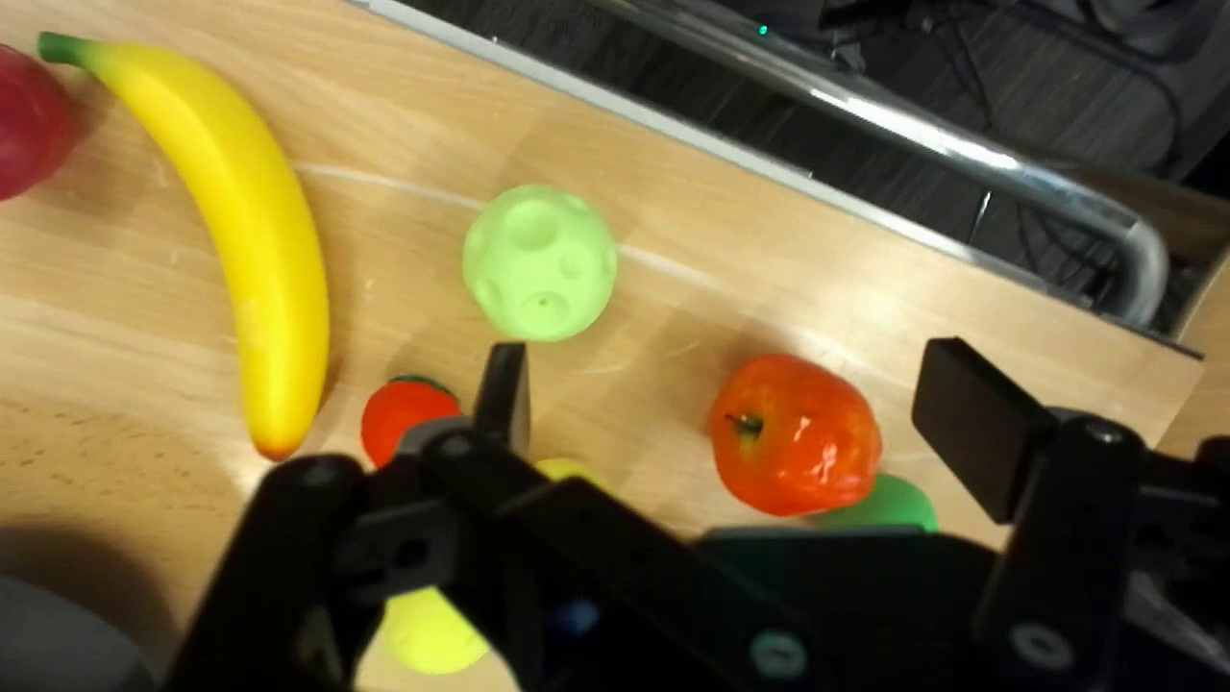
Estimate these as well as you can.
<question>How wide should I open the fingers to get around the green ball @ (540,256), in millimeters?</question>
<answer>Somewhere near 66mm.</answer>
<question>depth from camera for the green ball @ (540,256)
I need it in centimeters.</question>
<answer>Roughly 28.3cm from the viewpoint.</answer>
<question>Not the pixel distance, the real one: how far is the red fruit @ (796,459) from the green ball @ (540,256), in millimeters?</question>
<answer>Around 146mm, point to point.</answer>
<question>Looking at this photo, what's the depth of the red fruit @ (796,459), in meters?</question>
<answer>About 0.318m.</answer>
